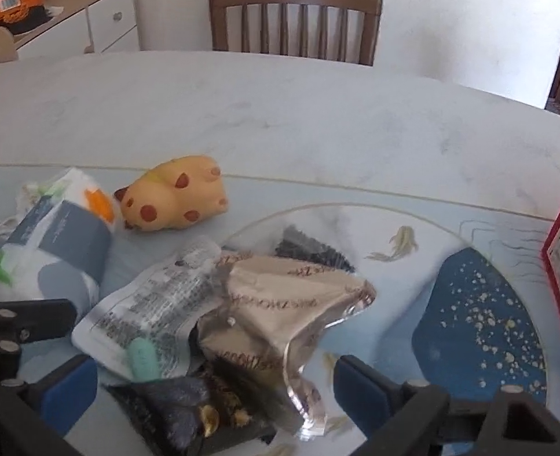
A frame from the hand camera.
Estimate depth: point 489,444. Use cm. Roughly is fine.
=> 6
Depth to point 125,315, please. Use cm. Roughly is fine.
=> 23
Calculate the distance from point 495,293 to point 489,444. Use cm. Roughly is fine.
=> 25
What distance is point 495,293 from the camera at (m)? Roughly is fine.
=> 0.28
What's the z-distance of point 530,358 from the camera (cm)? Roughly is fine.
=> 24
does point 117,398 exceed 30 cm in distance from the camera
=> No
